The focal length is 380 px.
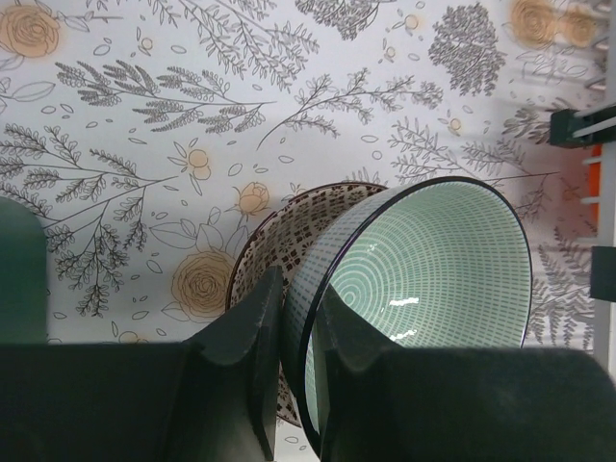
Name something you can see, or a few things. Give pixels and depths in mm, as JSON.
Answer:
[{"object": "white patterned bowl", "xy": [289, 241], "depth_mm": 184}, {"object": "pale blue-green bowl", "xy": [433, 260], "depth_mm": 173}]

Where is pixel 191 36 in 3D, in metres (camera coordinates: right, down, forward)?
(-0.061, -0.111, 0.210)

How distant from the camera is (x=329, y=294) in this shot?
114mm

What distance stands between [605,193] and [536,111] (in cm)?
9.0

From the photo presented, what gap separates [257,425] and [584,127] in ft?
0.78

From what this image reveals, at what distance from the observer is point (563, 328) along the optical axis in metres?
0.28

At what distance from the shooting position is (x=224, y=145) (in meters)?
0.22

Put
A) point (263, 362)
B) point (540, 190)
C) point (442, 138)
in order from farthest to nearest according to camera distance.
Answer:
point (540, 190) → point (442, 138) → point (263, 362)

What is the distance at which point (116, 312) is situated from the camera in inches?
8.04

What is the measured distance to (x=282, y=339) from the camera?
122 mm

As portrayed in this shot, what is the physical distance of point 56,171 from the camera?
19.6 centimetres

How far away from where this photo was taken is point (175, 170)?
21.0cm

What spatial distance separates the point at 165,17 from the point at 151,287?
149 mm

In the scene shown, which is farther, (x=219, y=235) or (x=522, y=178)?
(x=522, y=178)

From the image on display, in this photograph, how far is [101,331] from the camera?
0.20 metres

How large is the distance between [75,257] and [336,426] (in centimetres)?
18.6

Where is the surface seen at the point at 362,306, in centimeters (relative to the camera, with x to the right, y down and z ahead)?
(2.8, 3.3, 17.3)

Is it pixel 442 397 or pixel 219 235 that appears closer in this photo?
pixel 442 397
